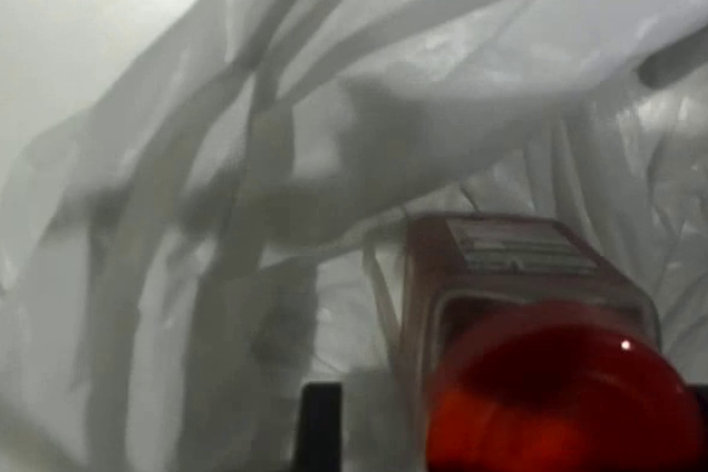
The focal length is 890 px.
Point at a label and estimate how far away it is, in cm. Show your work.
Pixel: (507, 248)
Edges: (458, 245), (579, 249)
Size in pixels = sqrt((579 - 458)**2 + (249 - 245)**2) = 121 px
True size ~ 2.6 cm
Distance from the camera = focal length * true size / size in pixels = 890 * 2.6 / 121 = 19.1 cm
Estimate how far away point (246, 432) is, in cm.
24.2
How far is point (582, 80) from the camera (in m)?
0.18
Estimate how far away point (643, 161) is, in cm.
23.1
